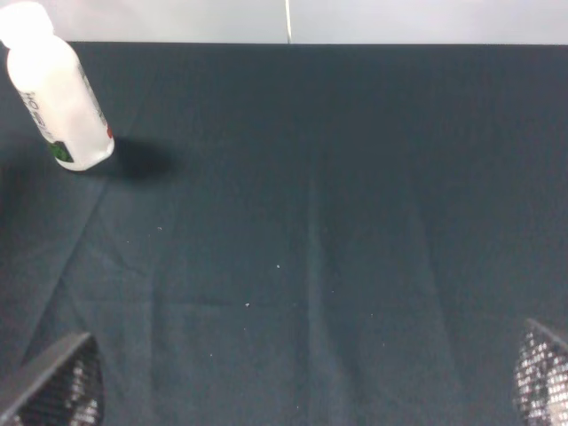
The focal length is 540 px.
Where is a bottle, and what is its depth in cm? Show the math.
Location: (46, 73)
Edges: (23, 100), (82, 67)
Size in pixels = sqrt((82 - 23)^2 + (100 - 67)^2) = 68 px
Real size: about 5.6 cm
Depth = focal length * real size / size in pixels = 540 * 5.6 / 68 = 44.5 cm
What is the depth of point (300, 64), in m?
0.641
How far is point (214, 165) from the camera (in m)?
0.537
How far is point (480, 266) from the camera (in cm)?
44.1
